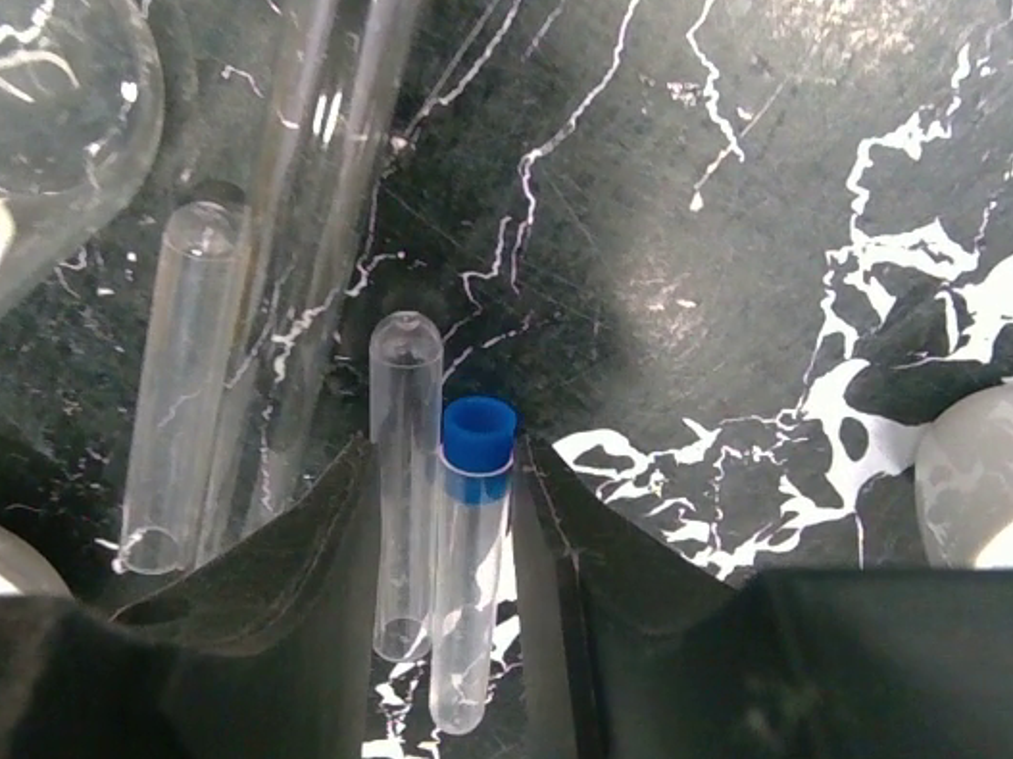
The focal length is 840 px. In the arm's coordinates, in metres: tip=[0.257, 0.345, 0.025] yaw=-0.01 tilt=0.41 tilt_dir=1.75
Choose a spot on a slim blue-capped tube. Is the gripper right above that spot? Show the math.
Slim blue-capped tube: at (479, 417)
Spot straight below the gripper: (418, 434)
Gap right in the picture ≈ 0.011 m
Gap up in the picture ≈ 0.005 m
Picture right, in the arm's axes = (cos(yaw), sin(yaw)) = (cos(-0.01), sin(-0.01)) = (1.000, -0.010)
Picture up, in the arm's axes = (-sin(yaw), cos(yaw)) = (0.010, 1.000)
Move = gap right * picture right + gap up * picture up = 0.011 * (1.000, -0.010) + 0.005 * (0.010, 1.000) = (0.011, 0.005) m
Goal = tip + move = (0.257, 0.345) + (0.011, 0.005) = (0.268, 0.350) m
Distance to move = sqrt(0.011^2 + 0.005^2) = 0.012 m
Lined up (within 0.02 m)? 0.012 < 0.02, so yes
